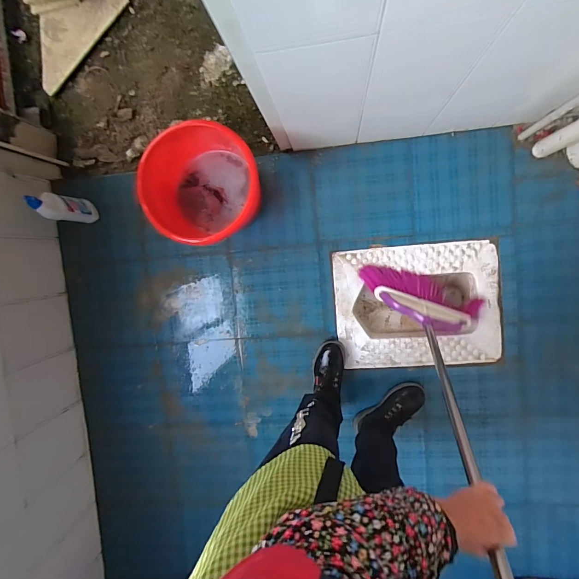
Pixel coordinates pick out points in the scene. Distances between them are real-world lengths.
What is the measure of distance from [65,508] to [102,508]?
0.472 ft

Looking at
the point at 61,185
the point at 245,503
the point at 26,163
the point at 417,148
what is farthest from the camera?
the point at 61,185

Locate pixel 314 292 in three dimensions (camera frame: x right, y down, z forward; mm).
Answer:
(82, 8, 1104)

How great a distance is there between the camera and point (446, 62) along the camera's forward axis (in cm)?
81.5

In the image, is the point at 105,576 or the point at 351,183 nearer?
the point at 351,183

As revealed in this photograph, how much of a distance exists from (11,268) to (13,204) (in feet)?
0.676

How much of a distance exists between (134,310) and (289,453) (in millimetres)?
820

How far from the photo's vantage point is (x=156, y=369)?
3.969 ft

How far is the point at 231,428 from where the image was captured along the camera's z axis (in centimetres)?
119.0

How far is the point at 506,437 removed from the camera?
1.064 metres

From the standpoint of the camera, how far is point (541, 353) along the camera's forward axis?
100.8cm

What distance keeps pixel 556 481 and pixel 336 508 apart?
3.632ft

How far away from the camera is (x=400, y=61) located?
32.05 inches

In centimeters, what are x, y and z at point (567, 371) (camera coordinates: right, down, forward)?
(82.7, 24.2, 101.4)

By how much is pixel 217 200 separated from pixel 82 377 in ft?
2.683

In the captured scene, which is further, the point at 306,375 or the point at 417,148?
the point at 306,375

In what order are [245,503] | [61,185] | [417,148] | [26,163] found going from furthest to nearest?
[61,185]
[26,163]
[417,148]
[245,503]

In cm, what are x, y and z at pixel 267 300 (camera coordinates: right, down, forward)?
(-7.1, 3.4, 112.6)

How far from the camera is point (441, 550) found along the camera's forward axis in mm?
380

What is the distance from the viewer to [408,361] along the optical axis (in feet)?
3.565

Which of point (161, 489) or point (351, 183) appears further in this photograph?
point (161, 489)

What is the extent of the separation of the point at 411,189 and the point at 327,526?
3.088 feet

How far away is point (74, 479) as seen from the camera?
47.29 inches
